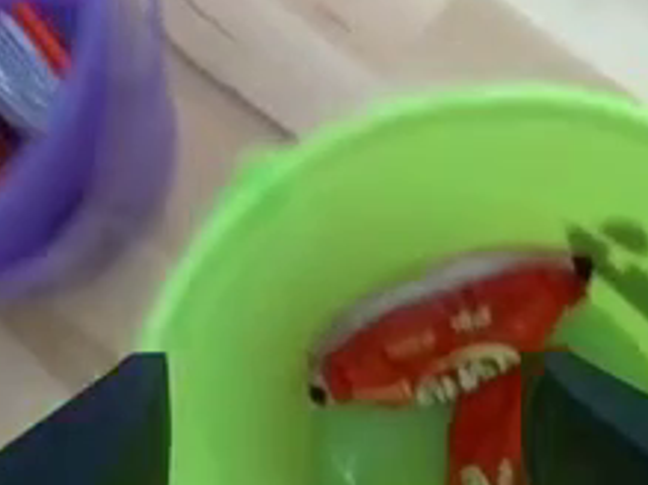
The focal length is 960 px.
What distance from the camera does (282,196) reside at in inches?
7.65

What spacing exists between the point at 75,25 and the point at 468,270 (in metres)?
0.162

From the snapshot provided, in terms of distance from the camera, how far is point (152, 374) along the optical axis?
9.7 centimetres

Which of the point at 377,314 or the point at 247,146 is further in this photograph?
the point at 247,146

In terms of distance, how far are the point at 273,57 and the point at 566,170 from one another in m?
0.141

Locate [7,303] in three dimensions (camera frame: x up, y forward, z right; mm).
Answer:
(-20, 316, -105)

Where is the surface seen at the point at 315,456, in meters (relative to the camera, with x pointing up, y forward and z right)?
(-0.064, 0.290, -0.003)

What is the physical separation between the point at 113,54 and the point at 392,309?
106 mm

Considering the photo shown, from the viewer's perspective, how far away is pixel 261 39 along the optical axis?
0.323m

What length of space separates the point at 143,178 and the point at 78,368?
7.0cm

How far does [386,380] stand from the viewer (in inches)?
10.72

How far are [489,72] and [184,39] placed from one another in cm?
10.2

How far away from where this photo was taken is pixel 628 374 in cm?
27.6

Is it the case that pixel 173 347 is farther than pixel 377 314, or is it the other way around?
pixel 377 314

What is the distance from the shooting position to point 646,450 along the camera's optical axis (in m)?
0.082

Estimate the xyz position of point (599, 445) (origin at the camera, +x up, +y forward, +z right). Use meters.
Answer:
(-0.018, 0.089, 0.025)

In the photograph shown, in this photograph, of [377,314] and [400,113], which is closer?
[400,113]

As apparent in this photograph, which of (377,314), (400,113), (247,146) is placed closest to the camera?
(400,113)

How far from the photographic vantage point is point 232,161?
31.6cm

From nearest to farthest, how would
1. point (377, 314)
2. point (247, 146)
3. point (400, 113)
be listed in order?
1. point (400, 113)
2. point (377, 314)
3. point (247, 146)

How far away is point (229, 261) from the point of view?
0.197 m

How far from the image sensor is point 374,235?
0.236 metres

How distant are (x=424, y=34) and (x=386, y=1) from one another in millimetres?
17
